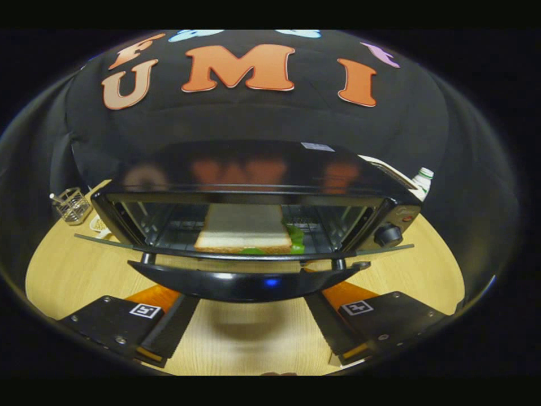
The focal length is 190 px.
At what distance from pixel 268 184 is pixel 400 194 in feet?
0.500

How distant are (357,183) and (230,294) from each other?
0.563 ft

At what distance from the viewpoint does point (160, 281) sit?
0.076 m

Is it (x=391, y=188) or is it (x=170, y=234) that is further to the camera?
(x=170, y=234)

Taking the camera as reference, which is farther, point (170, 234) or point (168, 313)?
point (170, 234)

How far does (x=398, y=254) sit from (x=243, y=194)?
408 millimetres

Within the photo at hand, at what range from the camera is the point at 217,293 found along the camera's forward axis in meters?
0.076

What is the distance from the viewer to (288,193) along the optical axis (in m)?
0.155

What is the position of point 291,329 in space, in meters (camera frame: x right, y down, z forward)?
(0.036, 0.206, 0.203)

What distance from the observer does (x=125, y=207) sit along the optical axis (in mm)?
171

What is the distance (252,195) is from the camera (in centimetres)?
15.2

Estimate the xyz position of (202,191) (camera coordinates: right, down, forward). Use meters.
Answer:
(-0.057, -0.012, 0.147)

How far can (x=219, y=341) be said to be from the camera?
0.176m

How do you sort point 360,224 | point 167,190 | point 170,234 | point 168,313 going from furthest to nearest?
point 170,234 → point 360,224 → point 167,190 → point 168,313

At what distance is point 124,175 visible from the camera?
17.1 cm

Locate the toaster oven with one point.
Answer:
(257, 186)

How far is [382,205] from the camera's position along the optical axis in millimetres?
168

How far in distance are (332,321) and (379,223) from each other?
14.5 centimetres
